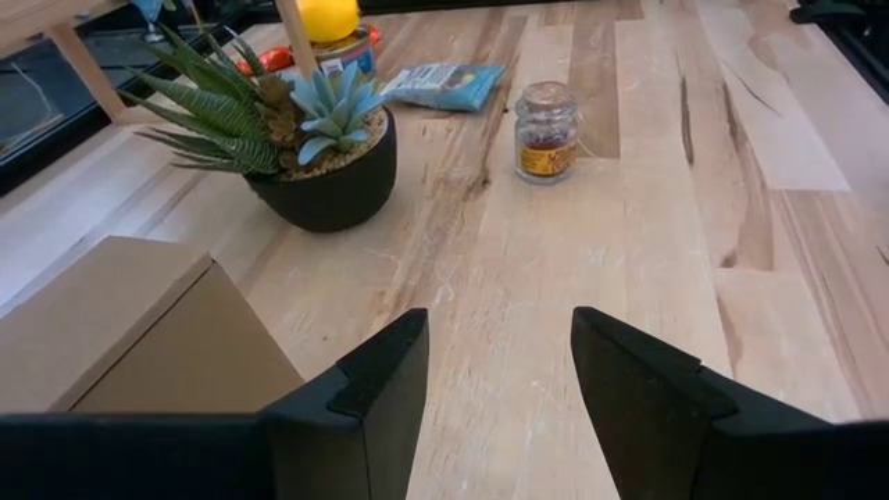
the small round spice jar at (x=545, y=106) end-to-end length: 67 mm.
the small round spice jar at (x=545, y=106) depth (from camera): 282 mm.
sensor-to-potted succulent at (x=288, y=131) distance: 242 mm.
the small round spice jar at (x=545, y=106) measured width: 39 mm.
